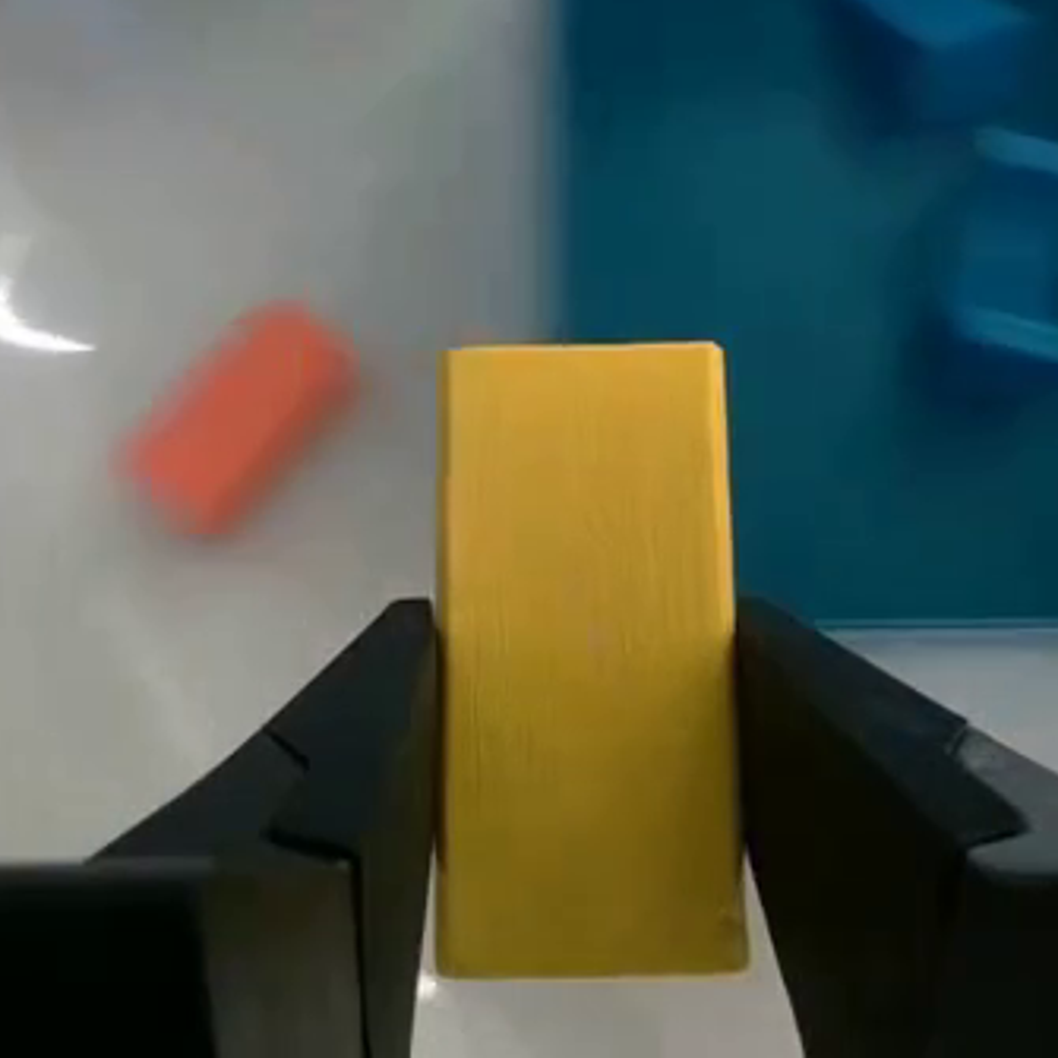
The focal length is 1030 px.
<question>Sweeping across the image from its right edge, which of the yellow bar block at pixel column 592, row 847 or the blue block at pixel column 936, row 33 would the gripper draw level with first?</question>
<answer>The blue block</answer>
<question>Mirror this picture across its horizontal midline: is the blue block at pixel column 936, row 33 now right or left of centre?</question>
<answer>Right</answer>
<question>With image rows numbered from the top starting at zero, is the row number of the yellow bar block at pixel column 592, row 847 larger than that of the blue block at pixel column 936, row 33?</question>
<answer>Yes</answer>
